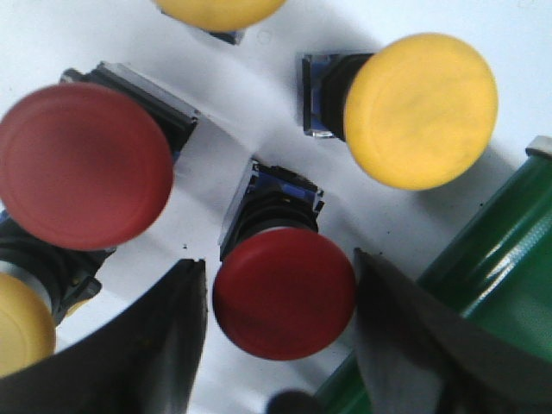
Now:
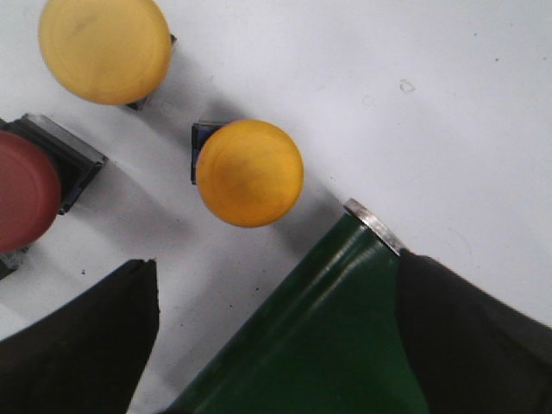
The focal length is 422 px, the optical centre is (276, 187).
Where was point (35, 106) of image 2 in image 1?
[108, 52]
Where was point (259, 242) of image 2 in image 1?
[383, 200]
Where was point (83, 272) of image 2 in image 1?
[184, 247]
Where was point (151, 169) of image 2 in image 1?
[251, 120]
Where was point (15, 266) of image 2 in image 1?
[112, 249]
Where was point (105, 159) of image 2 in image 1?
[197, 112]
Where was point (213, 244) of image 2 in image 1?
[328, 205]
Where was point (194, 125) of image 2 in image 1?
[305, 57]
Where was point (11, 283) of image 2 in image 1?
[108, 264]
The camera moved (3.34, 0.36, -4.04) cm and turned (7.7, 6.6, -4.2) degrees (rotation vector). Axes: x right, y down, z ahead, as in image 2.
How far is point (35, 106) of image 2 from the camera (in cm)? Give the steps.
In image 1: (108, 52)
Lens distortion: small
Corrected for the turn = (108, 52) rotated by (-7.7, -6.6, 4.2) degrees = (65, 93)
Shift in x = 65 - 35 = 30 px
Pixels from centre = 65 - 276 = -211 px
Depth = (focal length · move right - pixels from centre · move ahead) / shift = (422 · 3.34 - (-211) · (-4.04)) / 30 = (1409.48 - 852.44) / 30 = 557.04 / 30 = 18.6 cm
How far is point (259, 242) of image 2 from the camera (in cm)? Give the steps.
In image 1: (383, 200)
Lens distortion: small
Corrected for the turn = (383, 200) rotated by (-7.7, -6.6, 4.2) degrees = (330, 262)
Shift in x = 330 - 259 = 71 px
Pixels from centre = 330 - 276 = 54 px
Depth = (focal length · move right - pixels from centre · move ahead) / shift = (422 · 3.34 - 54 · (-4.04)) / 71 = (1409.48 - (-218.16)) / 71 = 1627.64 / 71 = 22.9 cm
